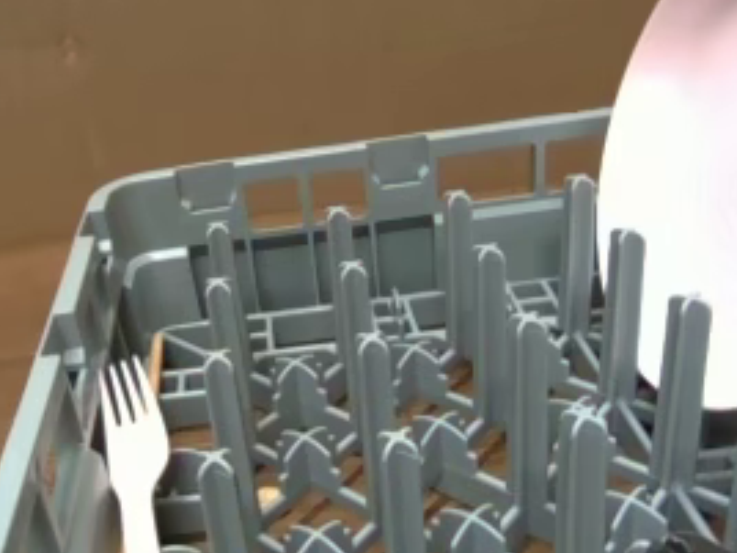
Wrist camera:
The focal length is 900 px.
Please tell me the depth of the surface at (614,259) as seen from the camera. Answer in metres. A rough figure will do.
0.37m, roughly.
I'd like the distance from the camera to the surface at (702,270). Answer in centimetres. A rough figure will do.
Its depth is about 38cm.
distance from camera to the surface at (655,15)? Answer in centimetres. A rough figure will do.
The surface at (655,15) sits about 39cm away.
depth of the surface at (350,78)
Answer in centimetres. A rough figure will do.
The surface at (350,78) sits about 58cm away.
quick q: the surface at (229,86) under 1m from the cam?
Yes
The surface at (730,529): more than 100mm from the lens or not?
Yes
